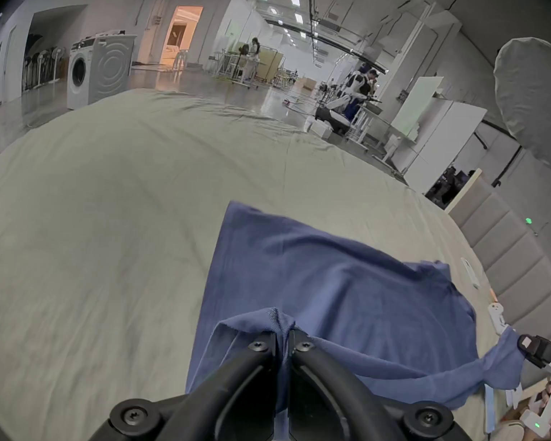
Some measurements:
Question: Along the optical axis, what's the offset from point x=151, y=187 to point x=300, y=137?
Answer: 18.7 inches

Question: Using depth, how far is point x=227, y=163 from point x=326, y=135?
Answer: 114.8 inches

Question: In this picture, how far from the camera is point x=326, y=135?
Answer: 115.8 inches

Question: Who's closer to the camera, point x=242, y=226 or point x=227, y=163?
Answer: point x=242, y=226

